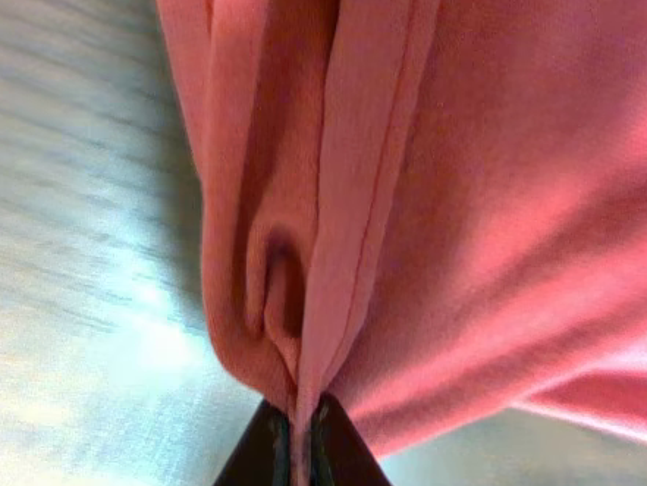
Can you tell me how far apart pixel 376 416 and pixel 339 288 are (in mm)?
38

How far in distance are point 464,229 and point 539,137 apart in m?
0.023

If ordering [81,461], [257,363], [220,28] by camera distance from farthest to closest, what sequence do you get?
1. [81,461]
2. [257,363]
3. [220,28]

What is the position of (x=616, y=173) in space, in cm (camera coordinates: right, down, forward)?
(5.9, -1.4, 9.9)

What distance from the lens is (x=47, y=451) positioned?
12.4cm

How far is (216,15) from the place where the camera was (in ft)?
0.266

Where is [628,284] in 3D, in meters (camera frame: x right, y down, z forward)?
(0.067, 0.009, 0.107)

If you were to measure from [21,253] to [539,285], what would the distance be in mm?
114

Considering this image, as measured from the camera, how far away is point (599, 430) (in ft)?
0.417

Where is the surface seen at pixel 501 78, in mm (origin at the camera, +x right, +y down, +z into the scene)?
(32, -30, 89)

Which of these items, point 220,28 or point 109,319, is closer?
point 220,28

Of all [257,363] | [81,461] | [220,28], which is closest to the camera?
[220,28]

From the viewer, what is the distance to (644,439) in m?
0.125

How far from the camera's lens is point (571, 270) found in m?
0.106

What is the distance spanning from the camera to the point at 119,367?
114 mm

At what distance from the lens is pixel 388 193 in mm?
95

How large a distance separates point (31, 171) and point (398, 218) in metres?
0.075

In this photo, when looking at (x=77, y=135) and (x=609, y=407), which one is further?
(x=609, y=407)

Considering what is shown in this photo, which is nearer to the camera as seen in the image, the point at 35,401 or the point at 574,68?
the point at 574,68

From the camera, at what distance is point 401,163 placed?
0.093 m

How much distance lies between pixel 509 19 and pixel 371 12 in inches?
0.95

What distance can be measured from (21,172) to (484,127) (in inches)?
3.62

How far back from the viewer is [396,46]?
0.277 ft
